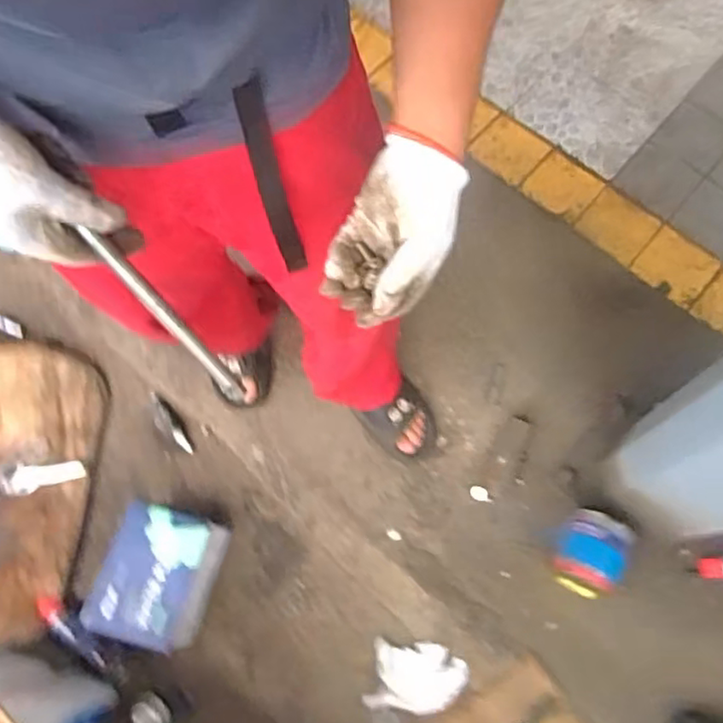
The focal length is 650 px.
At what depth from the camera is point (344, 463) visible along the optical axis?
123.8 centimetres

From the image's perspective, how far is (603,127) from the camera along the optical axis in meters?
1.45

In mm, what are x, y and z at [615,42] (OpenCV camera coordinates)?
(626, -787, 1525)

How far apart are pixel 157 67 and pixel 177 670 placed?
107.2 cm

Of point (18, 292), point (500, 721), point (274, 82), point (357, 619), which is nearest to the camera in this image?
point (274, 82)

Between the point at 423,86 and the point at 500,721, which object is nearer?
the point at 423,86

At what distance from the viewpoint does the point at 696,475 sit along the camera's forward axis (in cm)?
80.9

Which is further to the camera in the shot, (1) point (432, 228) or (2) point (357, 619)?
(2) point (357, 619)

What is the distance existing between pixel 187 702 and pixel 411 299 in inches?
37.84

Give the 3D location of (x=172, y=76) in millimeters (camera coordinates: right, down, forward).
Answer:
(-122, -187, 437)

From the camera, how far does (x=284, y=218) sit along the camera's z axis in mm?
635

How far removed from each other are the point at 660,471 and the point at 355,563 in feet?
1.94

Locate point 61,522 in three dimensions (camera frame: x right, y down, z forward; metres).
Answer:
(-0.560, 0.305, 1.296)

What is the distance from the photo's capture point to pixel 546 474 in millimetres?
1176

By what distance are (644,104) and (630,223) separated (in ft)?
1.10

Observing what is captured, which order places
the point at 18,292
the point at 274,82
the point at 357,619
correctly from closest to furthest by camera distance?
1. the point at 274,82
2. the point at 357,619
3. the point at 18,292

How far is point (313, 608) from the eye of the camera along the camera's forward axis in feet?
3.97

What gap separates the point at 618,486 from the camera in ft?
3.70

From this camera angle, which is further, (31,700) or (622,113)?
(622,113)

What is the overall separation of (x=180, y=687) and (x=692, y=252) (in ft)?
4.25

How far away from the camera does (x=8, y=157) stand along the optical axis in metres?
0.44

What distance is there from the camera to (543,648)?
3.568 ft

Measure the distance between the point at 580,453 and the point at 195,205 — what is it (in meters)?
0.84
